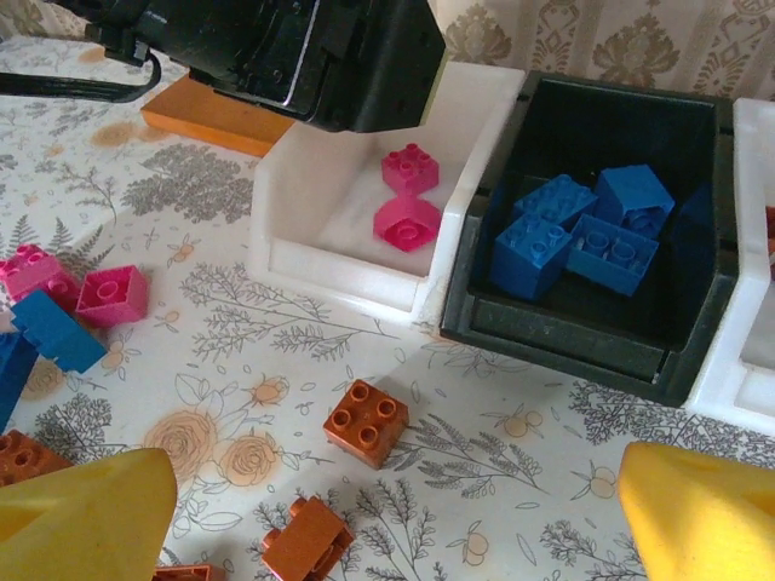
If the studs-up brick at x=367, y=423 started tipping sideways toward the blue lego at x=61, y=339, which side of the studs-up brick at x=367, y=423, left or right as the camera sees it, would need a brace?
Options: right | left

left

In a vertically flipped version of this photo, is the blue lego at x=61, y=339 on the left or right?
Options: left | right

left

